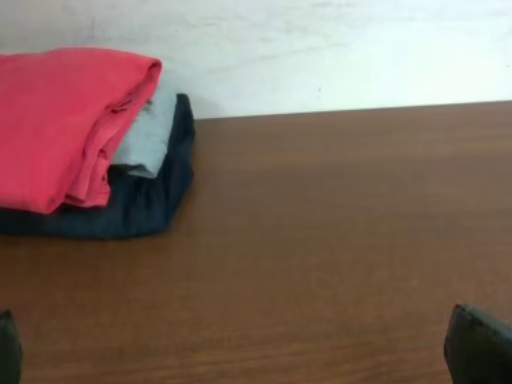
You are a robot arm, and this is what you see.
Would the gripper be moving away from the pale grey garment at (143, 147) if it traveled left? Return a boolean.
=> false
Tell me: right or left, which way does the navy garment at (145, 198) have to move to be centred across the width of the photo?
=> right
